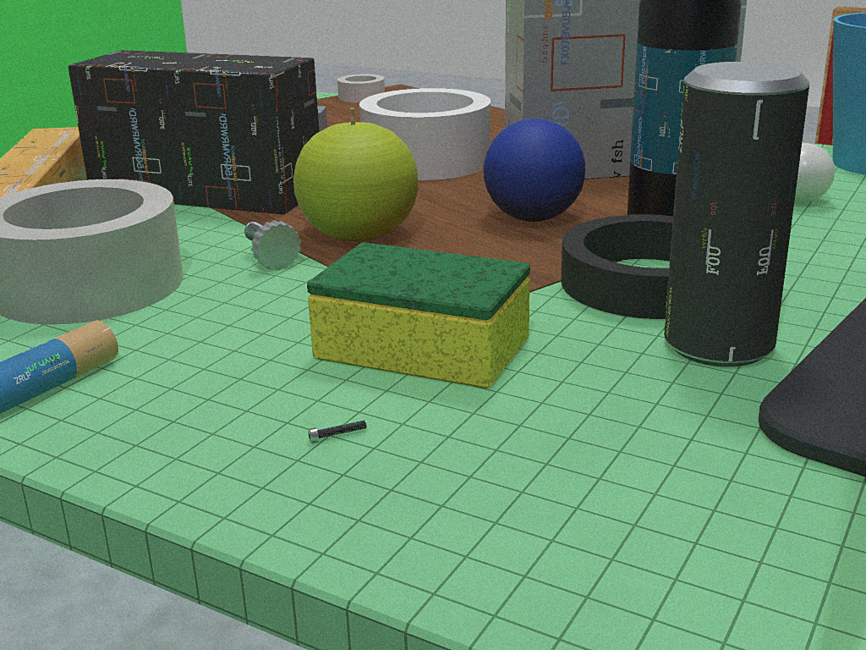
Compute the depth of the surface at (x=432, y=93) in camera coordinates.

Judging by eye, the surface at (x=432, y=93) is 832 mm from the camera.

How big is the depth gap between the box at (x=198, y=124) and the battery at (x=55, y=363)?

The additional distance from the camera to the box at (x=198, y=124), beyond the battery at (x=55, y=363), is 228 mm.

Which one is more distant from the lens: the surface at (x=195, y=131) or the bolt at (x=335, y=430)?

From the camera's viewpoint, the farther of the surface at (x=195, y=131) and the bolt at (x=335, y=430) is the surface at (x=195, y=131).

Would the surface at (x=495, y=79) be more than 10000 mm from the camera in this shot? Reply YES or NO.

NO

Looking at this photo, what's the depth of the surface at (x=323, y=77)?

Seen from the camera, the surface at (x=323, y=77) lies at a depth of 5849 mm.

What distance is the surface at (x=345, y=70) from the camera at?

From the viewpoint of this photo, the surface at (x=345, y=70) is 6022 mm away.

